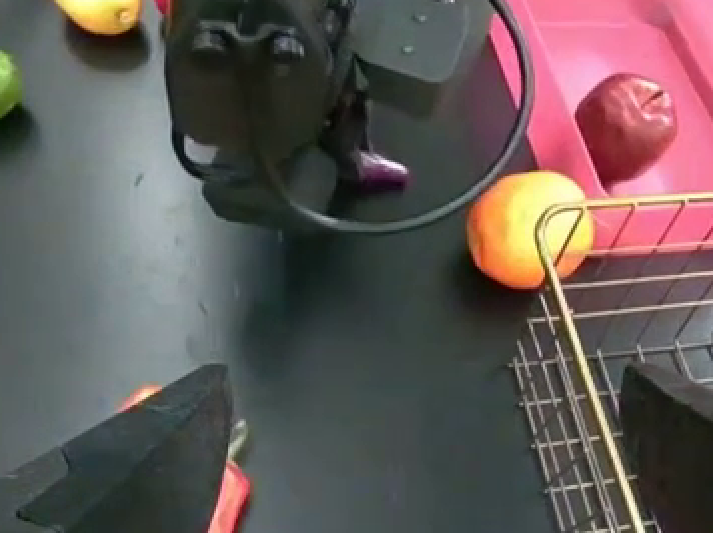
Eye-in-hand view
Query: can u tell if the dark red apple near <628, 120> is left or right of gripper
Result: Right.
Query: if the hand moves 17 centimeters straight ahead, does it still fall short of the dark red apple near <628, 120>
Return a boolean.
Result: True
